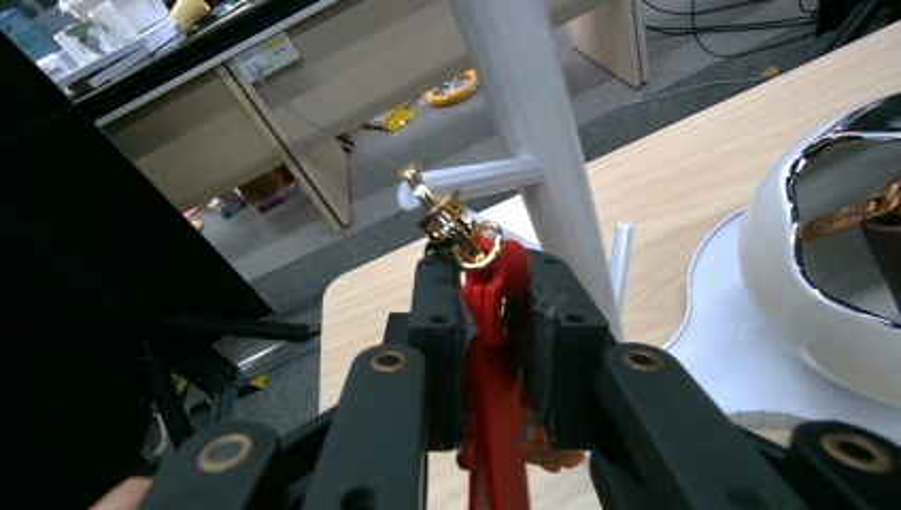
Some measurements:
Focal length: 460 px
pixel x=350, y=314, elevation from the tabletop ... 0 mm
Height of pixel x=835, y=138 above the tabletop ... 116 mm
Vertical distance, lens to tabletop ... 258 mm
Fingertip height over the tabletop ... 178 mm
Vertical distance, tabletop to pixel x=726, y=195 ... 0 mm
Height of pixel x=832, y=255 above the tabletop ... 85 mm
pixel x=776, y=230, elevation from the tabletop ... 97 mm
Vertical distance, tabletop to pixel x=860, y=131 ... 117 mm
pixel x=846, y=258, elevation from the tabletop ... 82 mm
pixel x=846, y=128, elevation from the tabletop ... 117 mm
